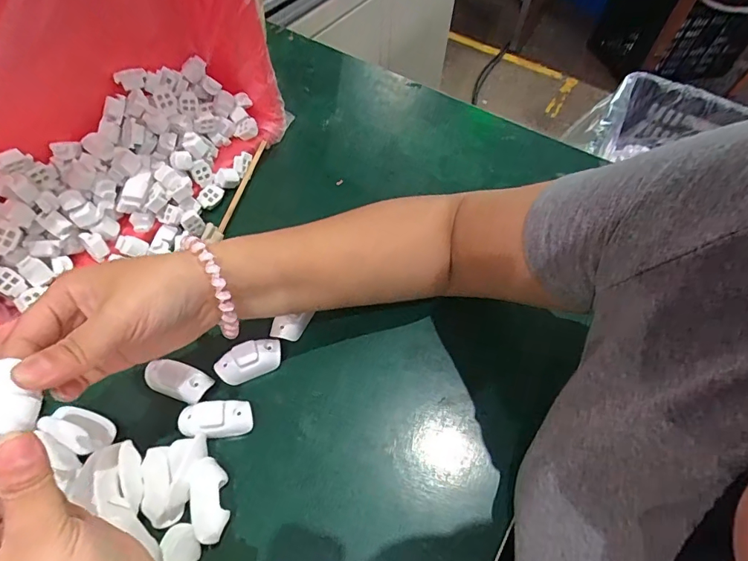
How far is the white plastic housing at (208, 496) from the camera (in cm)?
29.9
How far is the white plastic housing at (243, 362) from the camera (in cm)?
35.1
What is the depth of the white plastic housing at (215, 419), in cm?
32.8
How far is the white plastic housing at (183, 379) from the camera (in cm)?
33.6
